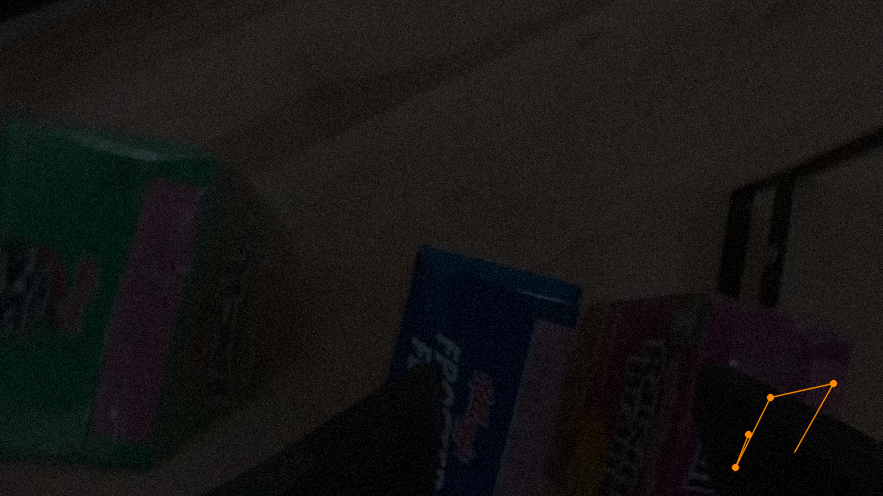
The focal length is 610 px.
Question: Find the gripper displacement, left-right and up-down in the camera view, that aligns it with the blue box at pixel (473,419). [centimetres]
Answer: 2.1cm left, 1.8cm down.

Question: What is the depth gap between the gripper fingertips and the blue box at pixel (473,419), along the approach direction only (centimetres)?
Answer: About 1.9cm.

